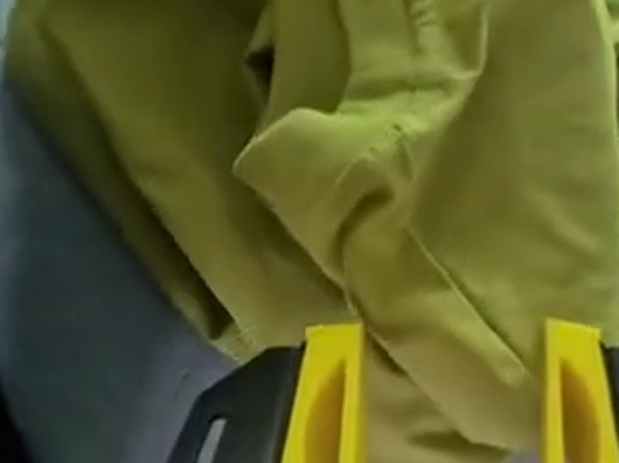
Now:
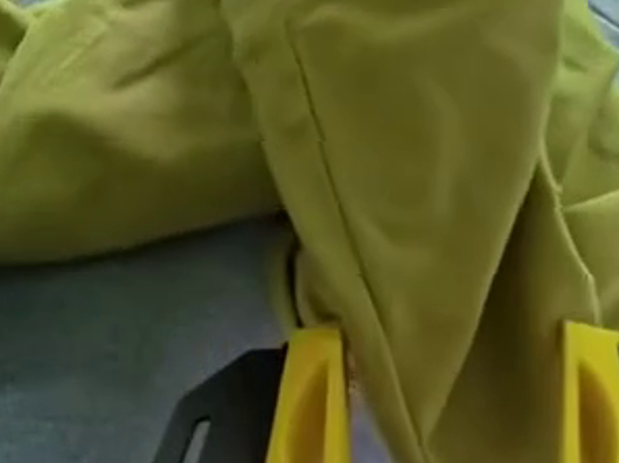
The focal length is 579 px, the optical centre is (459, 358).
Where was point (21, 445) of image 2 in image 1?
[102, 274]
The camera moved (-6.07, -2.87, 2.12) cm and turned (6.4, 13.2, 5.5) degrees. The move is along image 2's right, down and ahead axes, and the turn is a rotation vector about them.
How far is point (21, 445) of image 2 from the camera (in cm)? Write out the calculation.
Same point in image 1: (102, 274)
Lens distortion: too large to triangulate
Estimated depth ≈ 18.4 cm
